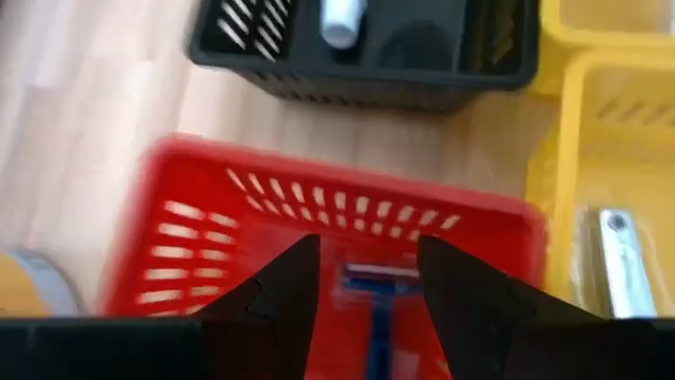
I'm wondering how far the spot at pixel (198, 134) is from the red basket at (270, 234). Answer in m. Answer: 0.064 m
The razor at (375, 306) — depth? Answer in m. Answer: 0.140 m
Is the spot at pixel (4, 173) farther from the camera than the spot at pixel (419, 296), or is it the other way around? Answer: the spot at pixel (4, 173)
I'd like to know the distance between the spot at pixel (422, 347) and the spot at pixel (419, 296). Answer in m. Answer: 0.020 m
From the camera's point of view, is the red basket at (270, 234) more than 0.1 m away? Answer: yes
